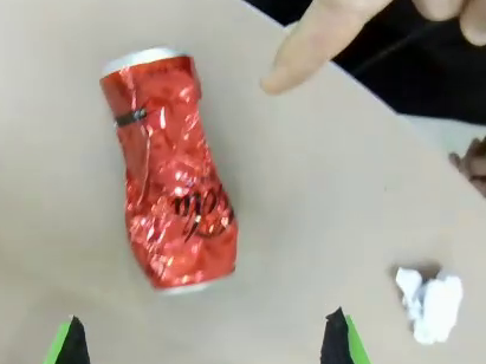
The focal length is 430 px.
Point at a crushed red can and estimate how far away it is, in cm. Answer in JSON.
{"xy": [181, 225], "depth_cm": 21.9}
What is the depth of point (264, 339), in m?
0.284
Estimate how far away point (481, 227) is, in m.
0.289
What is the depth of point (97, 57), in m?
0.239
